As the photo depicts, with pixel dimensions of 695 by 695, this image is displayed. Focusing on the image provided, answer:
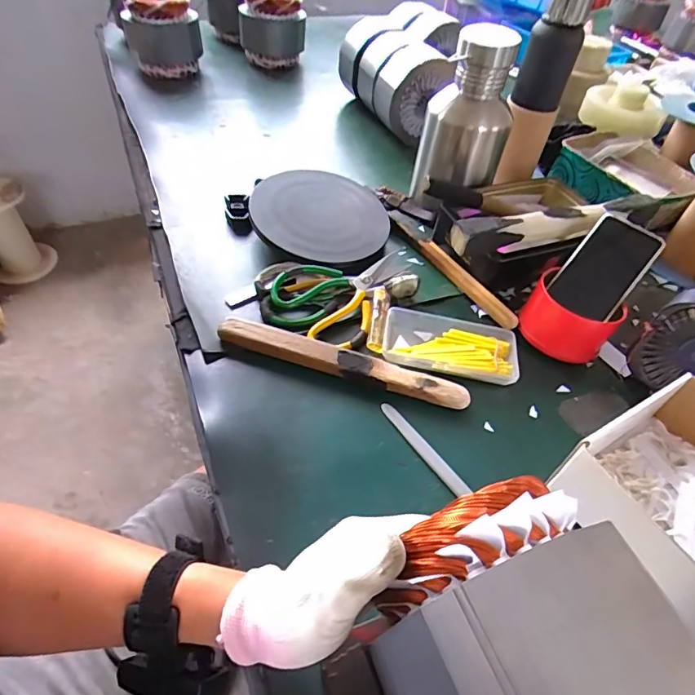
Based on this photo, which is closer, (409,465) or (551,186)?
(409,465)

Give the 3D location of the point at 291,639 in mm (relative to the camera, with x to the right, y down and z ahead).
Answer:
(-30, 158, 259)

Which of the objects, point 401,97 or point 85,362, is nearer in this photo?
point 401,97

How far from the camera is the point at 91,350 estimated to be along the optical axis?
1.519 meters

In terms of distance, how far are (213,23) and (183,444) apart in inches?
45.27

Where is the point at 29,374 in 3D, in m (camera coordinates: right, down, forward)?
(-0.969, 0.083, 1.453)

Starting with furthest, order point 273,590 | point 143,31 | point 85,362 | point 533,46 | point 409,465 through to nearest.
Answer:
point 85,362 → point 143,31 → point 533,46 → point 409,465 → point 273,590

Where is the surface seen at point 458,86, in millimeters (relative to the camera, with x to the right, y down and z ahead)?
(156, -369, 674)

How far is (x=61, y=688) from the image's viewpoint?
0.414 meters

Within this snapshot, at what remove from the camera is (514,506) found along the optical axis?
24.4 centimetres

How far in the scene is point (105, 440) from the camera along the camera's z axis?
1260mm

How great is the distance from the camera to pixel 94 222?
6.342 ft

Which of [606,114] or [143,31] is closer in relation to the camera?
[606,114]

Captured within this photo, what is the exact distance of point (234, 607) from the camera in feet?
0.944

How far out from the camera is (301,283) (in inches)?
23.87

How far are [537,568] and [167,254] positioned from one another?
1.941ft

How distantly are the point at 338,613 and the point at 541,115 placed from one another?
0.795 m

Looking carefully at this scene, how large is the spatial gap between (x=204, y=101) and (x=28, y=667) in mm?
1039

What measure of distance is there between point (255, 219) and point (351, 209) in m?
0.141

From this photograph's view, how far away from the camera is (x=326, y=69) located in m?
1.120

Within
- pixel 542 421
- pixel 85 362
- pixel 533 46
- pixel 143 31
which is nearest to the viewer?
pixel 542 421

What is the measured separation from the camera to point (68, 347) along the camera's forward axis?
5.001 ft

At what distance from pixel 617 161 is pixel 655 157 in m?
0.063
